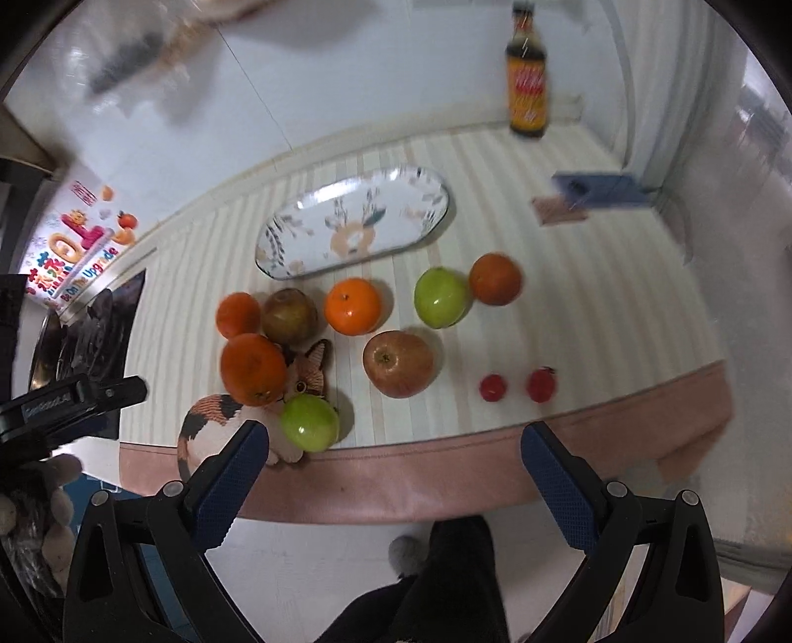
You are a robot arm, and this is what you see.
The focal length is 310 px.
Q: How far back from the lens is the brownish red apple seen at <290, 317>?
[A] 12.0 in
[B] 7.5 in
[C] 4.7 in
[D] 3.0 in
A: A
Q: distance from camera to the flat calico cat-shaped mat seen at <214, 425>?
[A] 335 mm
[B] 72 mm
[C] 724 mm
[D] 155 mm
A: A
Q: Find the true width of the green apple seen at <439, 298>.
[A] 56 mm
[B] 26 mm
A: A
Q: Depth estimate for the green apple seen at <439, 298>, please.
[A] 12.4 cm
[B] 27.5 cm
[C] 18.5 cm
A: B
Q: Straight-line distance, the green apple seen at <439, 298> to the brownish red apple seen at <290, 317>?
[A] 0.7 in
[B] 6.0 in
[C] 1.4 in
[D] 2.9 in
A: B
